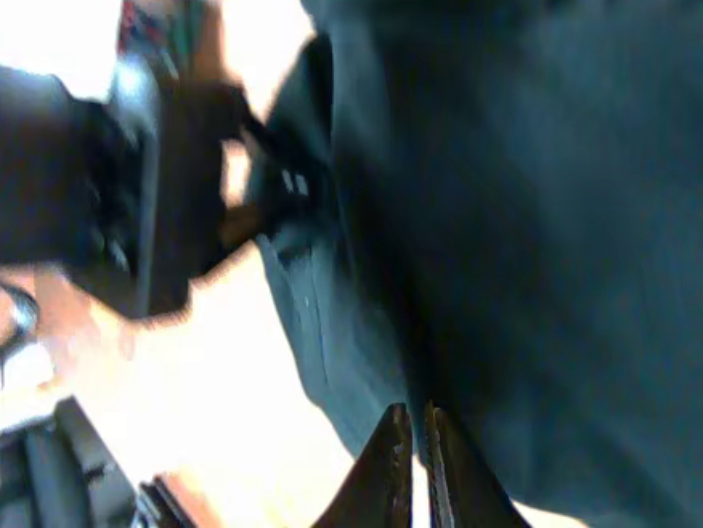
- hand lateral shift for the dark fabric located at <618, 252>: 64 millimeters to the right
- the dark fabric located at <618, 252> offset from the jaw tips along pointing direction: 89 millimeters
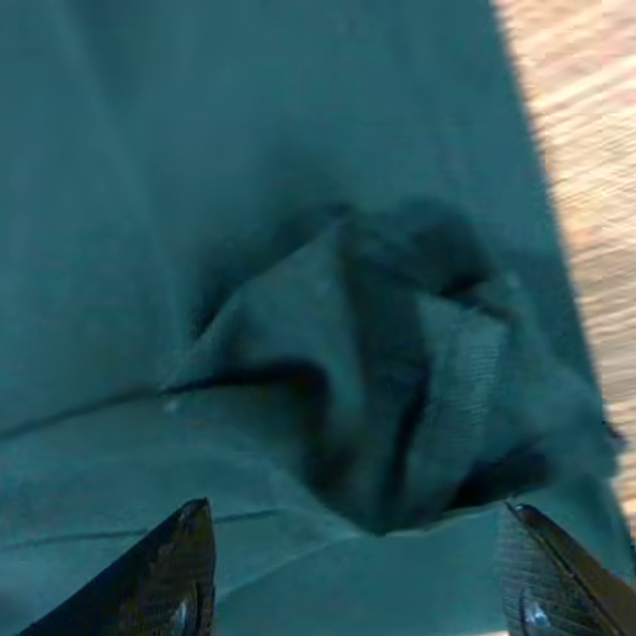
- hand lateral shift for the dark fabric located at <151, 317>: 61 millimeters to the left
- the dark fabric located at <151, 317> offset from the jaw tips along pointing direction: 74 millimeters
